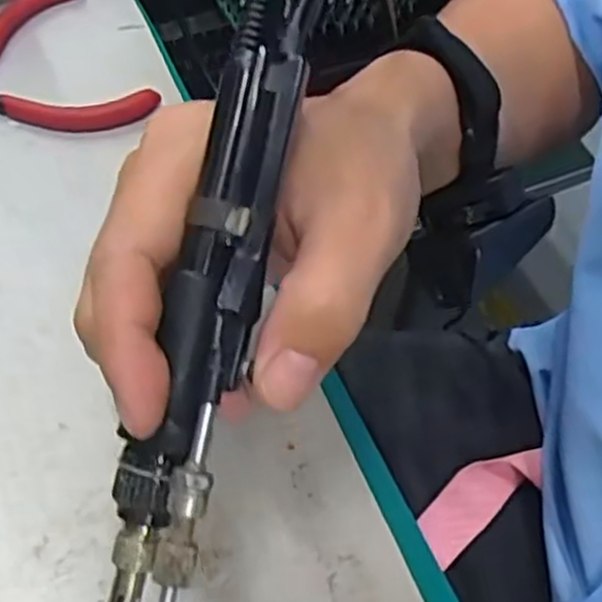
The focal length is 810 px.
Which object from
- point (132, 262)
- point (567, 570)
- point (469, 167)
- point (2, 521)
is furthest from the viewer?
point (567, 570)

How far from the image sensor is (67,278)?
0.321 m

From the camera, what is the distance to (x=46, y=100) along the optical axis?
359 mm

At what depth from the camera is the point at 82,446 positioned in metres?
0.281

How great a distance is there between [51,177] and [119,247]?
0.166 m

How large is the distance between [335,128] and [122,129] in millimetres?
151

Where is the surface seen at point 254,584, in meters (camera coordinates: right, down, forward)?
(-0.015, 0.093, 0.257)

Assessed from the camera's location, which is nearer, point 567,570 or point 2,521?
point 2,521

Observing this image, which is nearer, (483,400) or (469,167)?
(469,167)

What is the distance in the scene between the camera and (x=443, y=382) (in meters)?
0.505

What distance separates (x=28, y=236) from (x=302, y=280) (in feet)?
0.559

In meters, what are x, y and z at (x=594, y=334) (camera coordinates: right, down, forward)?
(0.129, 0.015, 0.362)

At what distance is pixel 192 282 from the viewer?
0.207 metres

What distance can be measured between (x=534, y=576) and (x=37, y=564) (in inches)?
11.43

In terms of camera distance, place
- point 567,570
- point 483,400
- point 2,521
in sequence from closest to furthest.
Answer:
point 2,521 → point 567,570 → point 483,400

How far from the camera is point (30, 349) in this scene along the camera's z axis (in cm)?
30.2

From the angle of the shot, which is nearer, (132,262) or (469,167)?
(132,262)

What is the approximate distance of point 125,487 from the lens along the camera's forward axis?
0.204 m

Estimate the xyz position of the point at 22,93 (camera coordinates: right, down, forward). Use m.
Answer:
(-0.124, -0.091, 0.361)

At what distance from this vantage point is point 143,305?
0.654 ft

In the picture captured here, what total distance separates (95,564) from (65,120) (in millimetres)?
198

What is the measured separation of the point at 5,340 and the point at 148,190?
12.5 centimetres

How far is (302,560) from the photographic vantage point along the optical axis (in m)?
0.262
